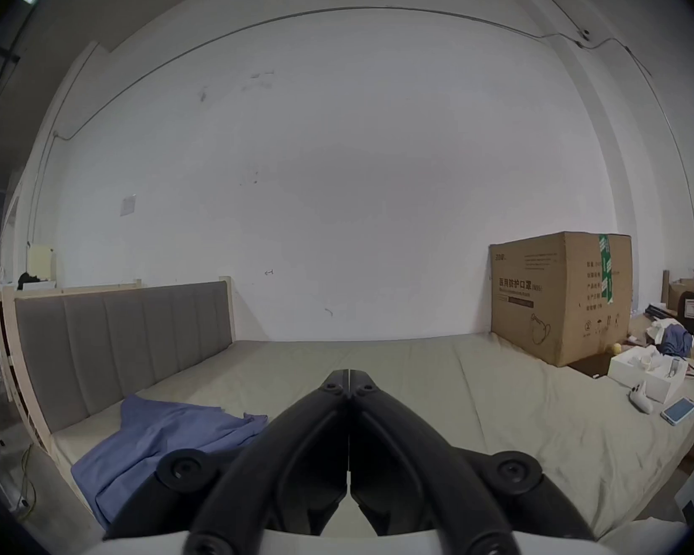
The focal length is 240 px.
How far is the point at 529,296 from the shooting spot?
83.9 cm

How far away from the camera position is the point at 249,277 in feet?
4.327

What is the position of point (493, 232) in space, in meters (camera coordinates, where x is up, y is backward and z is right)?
(0.255, -1.197, 0.847)

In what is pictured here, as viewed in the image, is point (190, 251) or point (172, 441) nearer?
point (172, 441)

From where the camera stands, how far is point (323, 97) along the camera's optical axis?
4.092 feet

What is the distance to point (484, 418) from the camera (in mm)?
462

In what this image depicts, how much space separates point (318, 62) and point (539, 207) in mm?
1824

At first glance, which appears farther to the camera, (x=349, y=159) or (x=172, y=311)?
(x=349, y=159)

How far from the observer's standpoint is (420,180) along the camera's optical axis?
1223 mm

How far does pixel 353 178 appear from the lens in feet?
4.114

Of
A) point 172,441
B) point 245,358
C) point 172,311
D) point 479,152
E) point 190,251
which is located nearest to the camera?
point 172,441

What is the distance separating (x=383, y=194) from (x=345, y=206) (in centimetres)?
22.0

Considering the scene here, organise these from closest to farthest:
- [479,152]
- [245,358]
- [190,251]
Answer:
[245,358]
[479,152]
[190,251]

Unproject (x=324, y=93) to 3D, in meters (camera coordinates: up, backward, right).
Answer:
(1.199, -1.245, -0.150)

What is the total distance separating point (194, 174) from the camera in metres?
1.328

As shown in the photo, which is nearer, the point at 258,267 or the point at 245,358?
the point at 245,358

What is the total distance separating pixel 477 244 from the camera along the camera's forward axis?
121.0cm

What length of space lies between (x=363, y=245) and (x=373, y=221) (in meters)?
0.140

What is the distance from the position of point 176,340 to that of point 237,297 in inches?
21.47

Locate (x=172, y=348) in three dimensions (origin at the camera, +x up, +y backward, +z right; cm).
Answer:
(-29.5, -77.3, -70.8)

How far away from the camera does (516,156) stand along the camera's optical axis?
1154mm

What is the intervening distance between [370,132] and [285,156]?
1.735 ft

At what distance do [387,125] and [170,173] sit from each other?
1.569m
